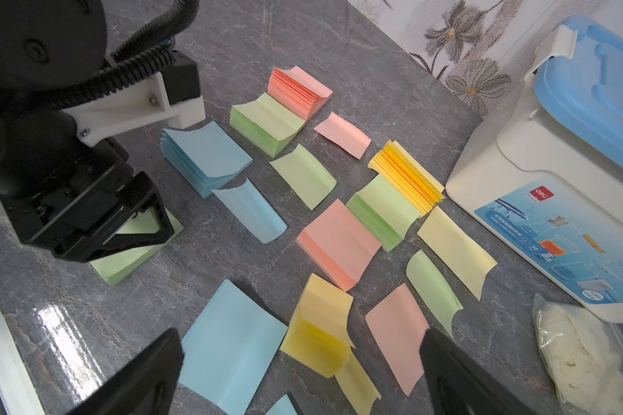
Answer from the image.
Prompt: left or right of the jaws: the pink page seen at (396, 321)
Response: right

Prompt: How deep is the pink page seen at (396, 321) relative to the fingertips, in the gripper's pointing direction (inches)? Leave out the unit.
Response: 5.1

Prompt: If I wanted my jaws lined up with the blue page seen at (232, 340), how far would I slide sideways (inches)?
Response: left: 2.4

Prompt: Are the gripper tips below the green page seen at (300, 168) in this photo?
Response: yes

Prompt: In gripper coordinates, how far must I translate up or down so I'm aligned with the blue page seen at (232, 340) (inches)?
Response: down: 4.5

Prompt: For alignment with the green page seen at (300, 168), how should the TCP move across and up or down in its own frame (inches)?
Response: left: 0.1 and down: 0.9

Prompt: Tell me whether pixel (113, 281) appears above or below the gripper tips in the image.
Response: above

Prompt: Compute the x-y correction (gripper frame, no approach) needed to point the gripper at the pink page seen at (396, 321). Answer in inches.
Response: right: 4.2 and down: 5.7

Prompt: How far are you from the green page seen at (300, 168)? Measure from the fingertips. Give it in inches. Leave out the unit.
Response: 10.5

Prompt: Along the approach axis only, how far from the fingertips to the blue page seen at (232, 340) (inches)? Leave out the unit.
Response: 3.3

